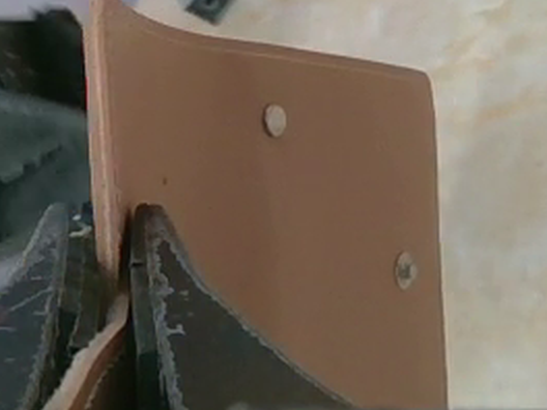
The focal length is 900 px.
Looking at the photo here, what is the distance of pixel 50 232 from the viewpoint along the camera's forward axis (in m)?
0.12

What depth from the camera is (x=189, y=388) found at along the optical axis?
77mm

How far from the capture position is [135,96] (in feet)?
0.46

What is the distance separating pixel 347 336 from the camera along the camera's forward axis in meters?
0.20

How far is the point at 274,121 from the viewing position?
0.18m

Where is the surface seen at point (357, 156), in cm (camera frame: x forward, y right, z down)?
(20.6, 1.8, -1.1)

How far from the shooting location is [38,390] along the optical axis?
7.6 cm

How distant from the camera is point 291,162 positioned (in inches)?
7.22

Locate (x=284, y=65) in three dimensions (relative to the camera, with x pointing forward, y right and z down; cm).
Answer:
(18.4, 0.2, -2.9)

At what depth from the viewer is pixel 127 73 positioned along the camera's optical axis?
5.51 inches

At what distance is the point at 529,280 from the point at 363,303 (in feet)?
0.69

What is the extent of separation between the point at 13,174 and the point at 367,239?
14.0 cm

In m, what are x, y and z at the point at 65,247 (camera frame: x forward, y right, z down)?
(0.116, -0.027, 0.006)

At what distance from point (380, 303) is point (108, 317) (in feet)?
0.37

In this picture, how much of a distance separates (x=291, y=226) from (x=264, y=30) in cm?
47.1

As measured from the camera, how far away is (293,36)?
1.974 ft

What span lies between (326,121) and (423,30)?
32.2cm
